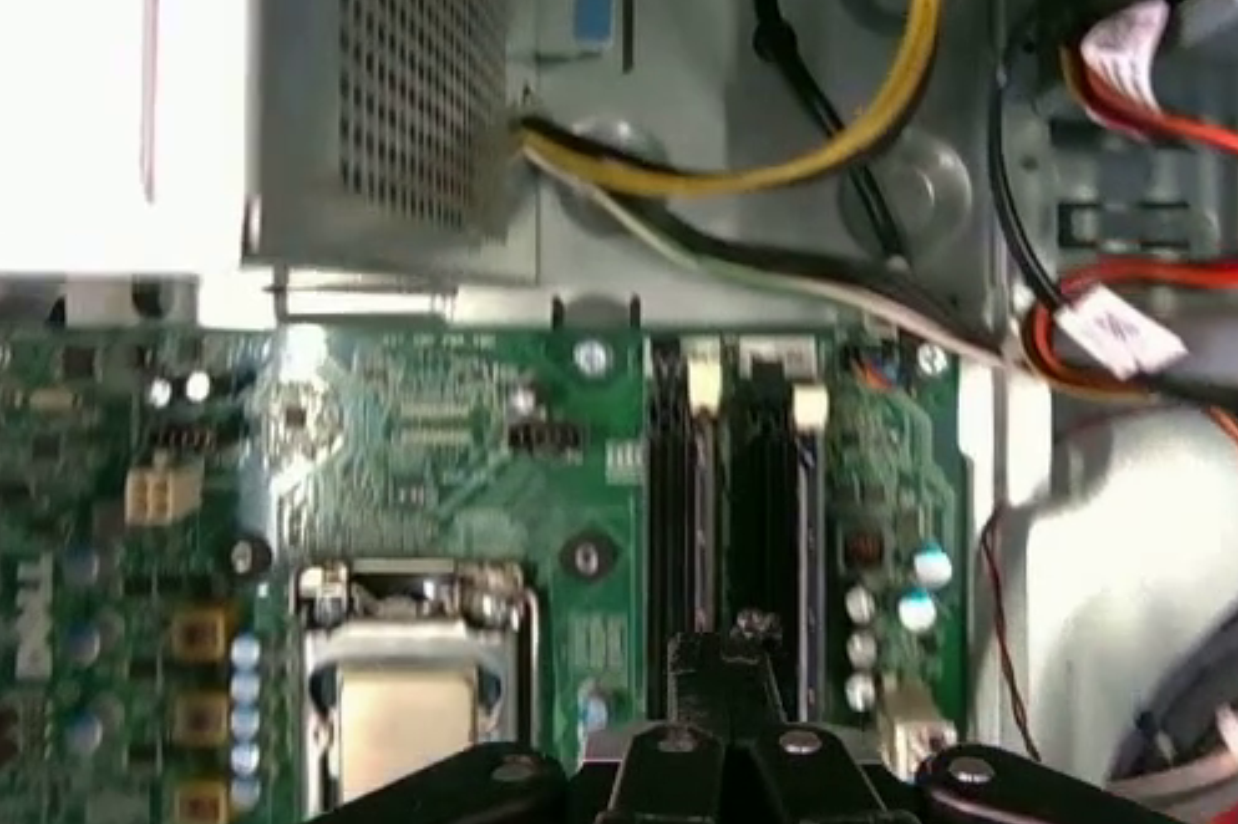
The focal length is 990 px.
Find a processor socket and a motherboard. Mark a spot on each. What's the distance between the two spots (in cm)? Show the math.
Processor socket: pixel (422, 648), depth ≈ 20.9 cm
Motherboard: pixel (200, 583), depth ≈ 21.5 cm
Offset across the image ≈ 5.1 cm
Depth offset = 21.5 - 20.9 = 0.6 cm
Straight-line distance = sqrt(offset across the image^2 + depth offset^2) = sqrt(5.1^2 + 0.6^2) = 5.1 cm
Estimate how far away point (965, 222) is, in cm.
22.4
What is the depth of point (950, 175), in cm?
22.4
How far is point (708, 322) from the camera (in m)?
0.222
